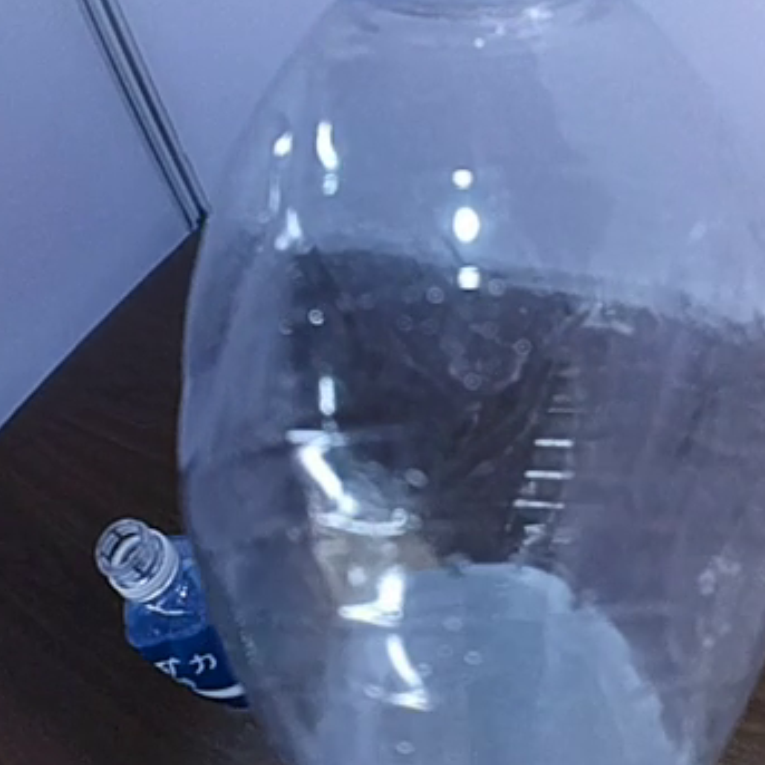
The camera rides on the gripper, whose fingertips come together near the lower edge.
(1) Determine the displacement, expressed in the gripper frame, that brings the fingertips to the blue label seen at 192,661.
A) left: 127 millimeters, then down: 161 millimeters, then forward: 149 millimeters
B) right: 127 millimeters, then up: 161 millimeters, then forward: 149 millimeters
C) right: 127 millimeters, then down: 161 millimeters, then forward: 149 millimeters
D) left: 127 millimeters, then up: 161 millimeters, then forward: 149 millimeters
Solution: A
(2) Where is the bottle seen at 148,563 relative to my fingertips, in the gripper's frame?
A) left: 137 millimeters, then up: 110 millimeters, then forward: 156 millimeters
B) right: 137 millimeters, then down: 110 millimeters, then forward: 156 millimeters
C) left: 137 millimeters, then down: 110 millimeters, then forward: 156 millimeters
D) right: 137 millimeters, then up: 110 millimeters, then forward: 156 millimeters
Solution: C
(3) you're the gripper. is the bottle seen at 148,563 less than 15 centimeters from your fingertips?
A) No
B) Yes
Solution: A
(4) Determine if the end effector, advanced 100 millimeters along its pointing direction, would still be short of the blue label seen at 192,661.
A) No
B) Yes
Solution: B
